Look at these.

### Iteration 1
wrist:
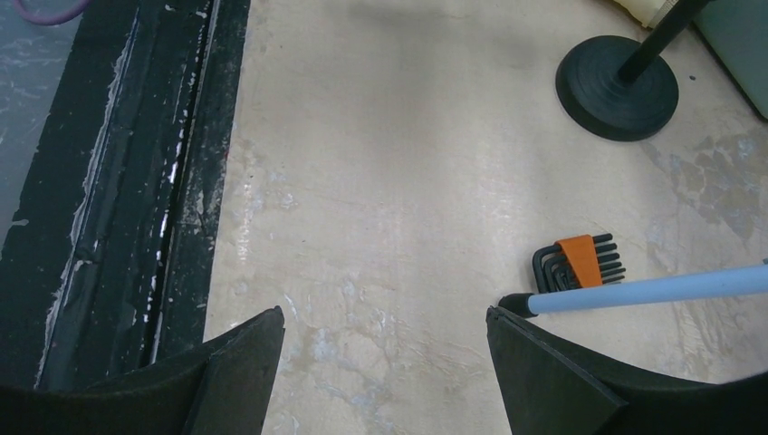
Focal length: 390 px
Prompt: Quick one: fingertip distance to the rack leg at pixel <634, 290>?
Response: Roughly 157 mm.


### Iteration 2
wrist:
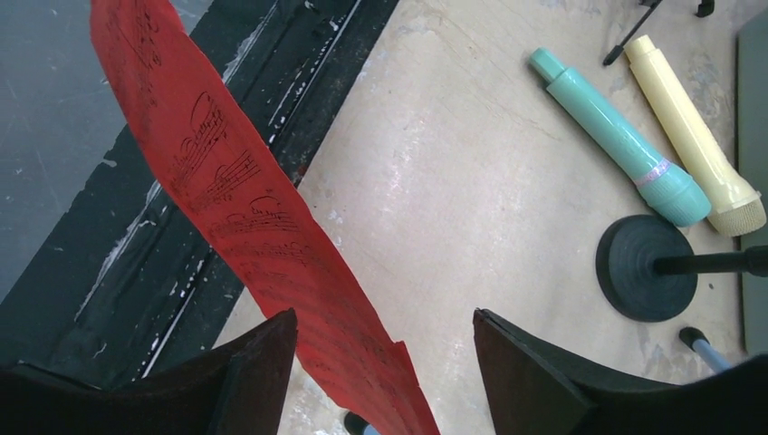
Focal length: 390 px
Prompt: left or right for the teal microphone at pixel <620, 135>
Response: Right.

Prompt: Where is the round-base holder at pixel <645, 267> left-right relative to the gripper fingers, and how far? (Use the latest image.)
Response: Right: 256 mm.

